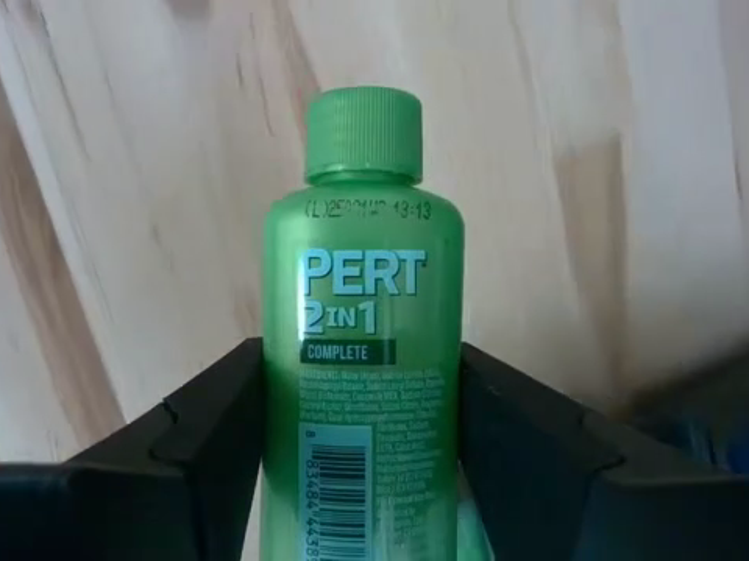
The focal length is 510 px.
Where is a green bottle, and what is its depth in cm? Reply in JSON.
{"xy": [364, 234], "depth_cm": 8.9}
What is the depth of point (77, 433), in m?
0.177
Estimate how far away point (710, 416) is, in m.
0.175
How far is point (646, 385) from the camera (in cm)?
21.8
